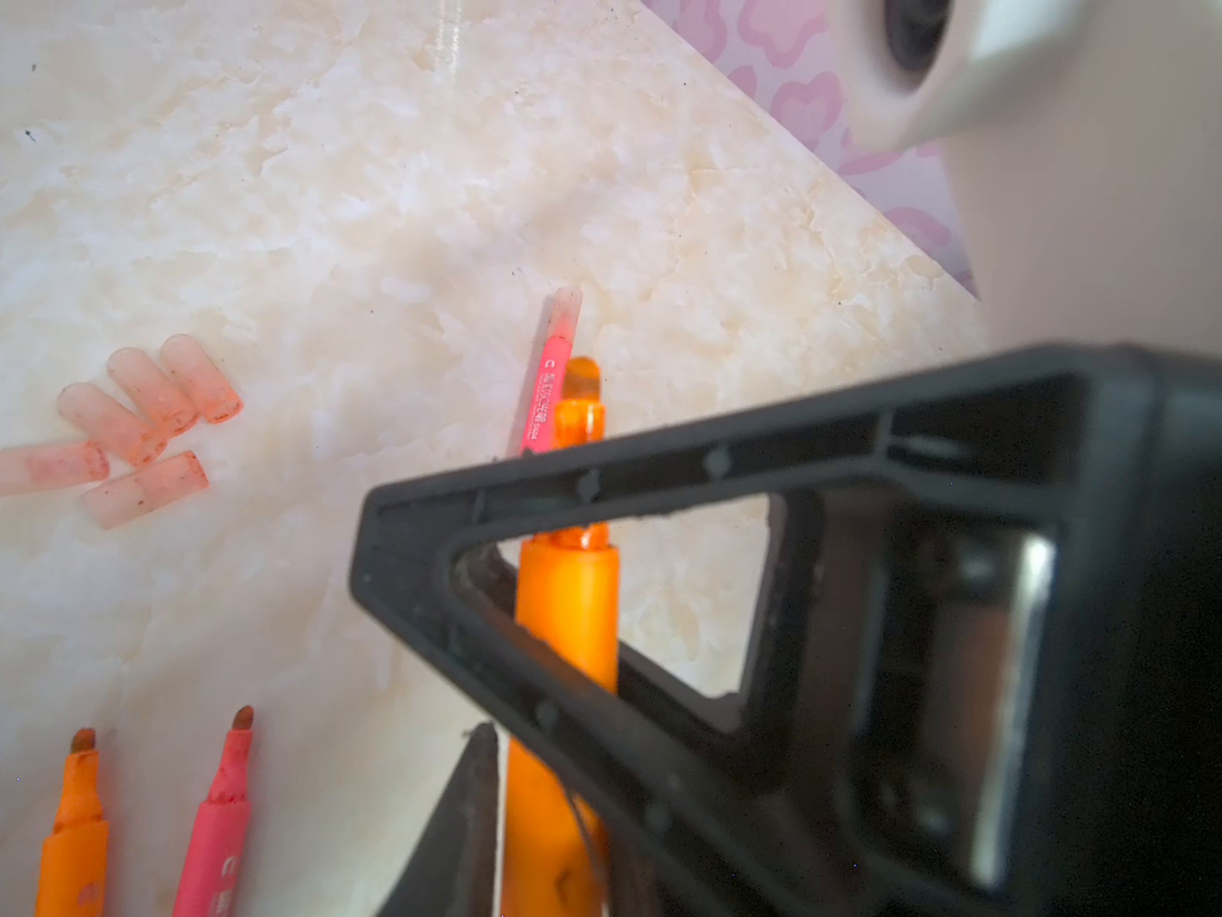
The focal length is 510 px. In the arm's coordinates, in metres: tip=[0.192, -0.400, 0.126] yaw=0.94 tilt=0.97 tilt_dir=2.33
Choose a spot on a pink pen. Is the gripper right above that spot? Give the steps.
Pink pen: at (218, 838)
Going straight down, the gripper lands at: (462, 750)
Offset right in the picture: about -0.075 m
Offset up in the picture: about -0.021 m
Picture right, in the arm's axes = (cos(yaw), sin(yaw)) = (cos(0.94), sin(0.94)) = (0.590, 0.808)
Picture up, in the arm's axes = (-sin(yaw), cos(yaw)) = (-0.808, 0.590)
Move = offset right * picture right + offset up * picture up = -0.075 * (0.590, 0.808) + (-0.021) * (-0.808, 0.590) = (-0.027, -0.073) m
Target = tip + move = (0.192, -0.400) + (-0.027, -0.073) = (0.165, -0.473) m
Length of the move = sqrt((-0.027)^2 + (-0.073)^2) = 0.078 m
Lined up (within 0.02 m)? 0.078 >= 0.02, so no
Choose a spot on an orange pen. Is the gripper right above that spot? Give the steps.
Orange pen: at (75, 851)
Going straight down, the gripper lands at: (462, 750)
Offset right in the picture: about -0.113 m
Offset up in the picture: about -0.024 m
Picture right, in the arm's axes = (cos(yaw), sin(yaw)) = (cos(0.94), sin(0.94)) = (0.590, 0.808)
Picture up, in the arm's axes = (-sin(yaw), cos(yaw)) = (-0.808, 0.590)
Move = offset right * picture right + offset up * picture up = -0.113 * (0.590, 0.808) + (-0.024) * (-0.808, 0.590) = (-0.047, -0.105) m
Target = tip + move = (0.192, -0.400) + (-0.047, -0.105) = (0.145, -0.505) m
Length of the move = sqrt((-0.047)^2 + (-0.105)^2) = 0.115 m
Lined up (within 0.02 m)? 0.115 >= 0.02, so no
